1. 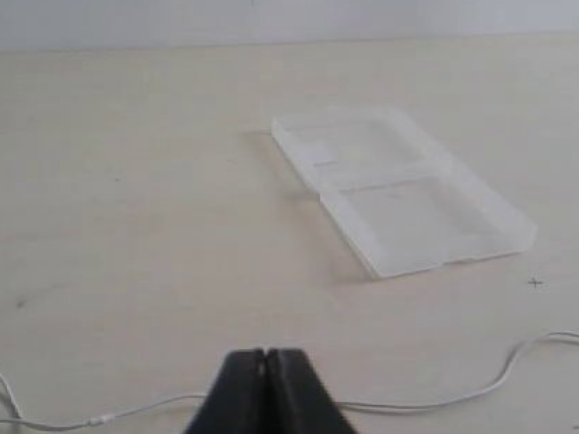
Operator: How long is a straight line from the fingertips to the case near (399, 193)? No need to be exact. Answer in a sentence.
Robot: The case near (399, 193) is located 38cm from the end effector's fingertips.
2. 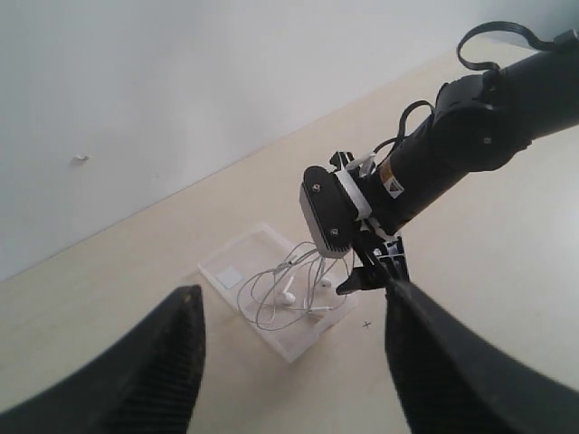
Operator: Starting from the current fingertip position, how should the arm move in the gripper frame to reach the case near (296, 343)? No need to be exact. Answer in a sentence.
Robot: The three-part move needed to put the fingertips on the case near (296, 343) is 1cm right, 25cm down and 30cm forward.
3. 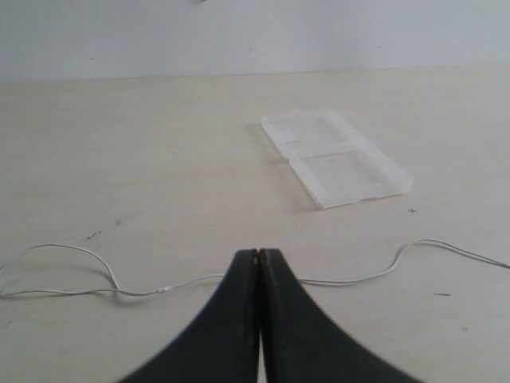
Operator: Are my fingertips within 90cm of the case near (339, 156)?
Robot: yes
